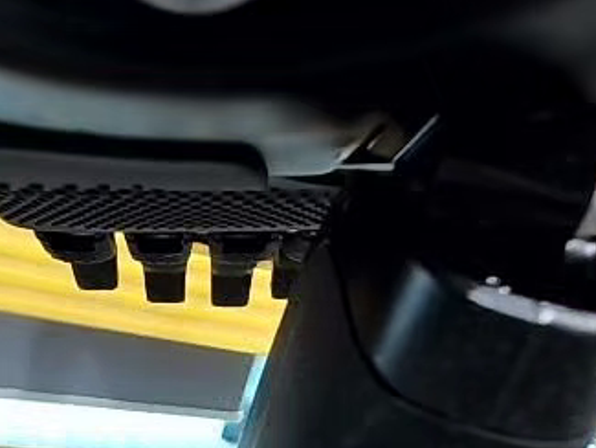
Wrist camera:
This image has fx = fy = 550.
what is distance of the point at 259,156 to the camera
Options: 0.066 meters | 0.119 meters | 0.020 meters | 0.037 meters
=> 0.066 meters
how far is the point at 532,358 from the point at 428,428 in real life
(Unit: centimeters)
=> 1.4 centimeters
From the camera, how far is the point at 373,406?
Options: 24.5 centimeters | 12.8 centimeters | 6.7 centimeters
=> 6.7 centimeters
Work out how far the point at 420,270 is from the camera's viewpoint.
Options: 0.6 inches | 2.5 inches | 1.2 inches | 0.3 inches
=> 2.5 inches
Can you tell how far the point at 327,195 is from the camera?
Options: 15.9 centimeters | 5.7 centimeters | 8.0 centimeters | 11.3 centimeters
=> 8.0 centimeters
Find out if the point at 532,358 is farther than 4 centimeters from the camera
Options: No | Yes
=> Yes
